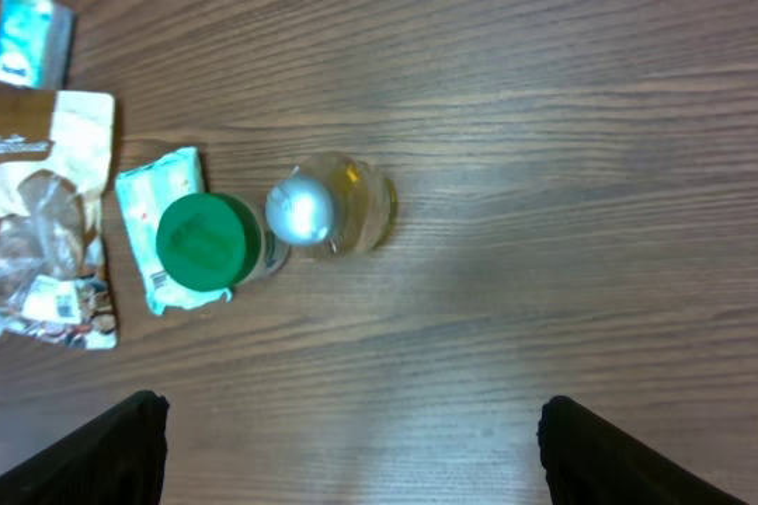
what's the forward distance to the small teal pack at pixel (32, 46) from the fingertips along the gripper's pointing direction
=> In the pointing direction, the distance still to close between the jaws and the small teal pack at pixel (32, 46) is 33.6 cm.
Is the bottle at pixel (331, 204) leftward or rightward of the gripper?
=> To grasp the bottle at pixel (331, 204), the jaws have to slide left.
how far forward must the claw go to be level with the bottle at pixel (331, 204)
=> Along the tool axis, the bottle at pixel (331, 204) sits beyond the tool tip by 11.9 cm.
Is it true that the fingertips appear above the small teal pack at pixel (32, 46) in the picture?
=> No.
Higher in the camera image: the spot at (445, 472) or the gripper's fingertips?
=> In the camera image, the gripper's fingertips appear higher than the spot at (445, 472).
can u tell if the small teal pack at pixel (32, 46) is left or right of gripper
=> For alignment with the small teal pack at pixel (32, 46), the direction of travel is left.
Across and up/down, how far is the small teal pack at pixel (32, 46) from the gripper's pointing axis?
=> The alignment correction needed for the small teal pack at pixel (32, 46) in the end effector's frame is 27.6 cm left and 7.0 cm up.
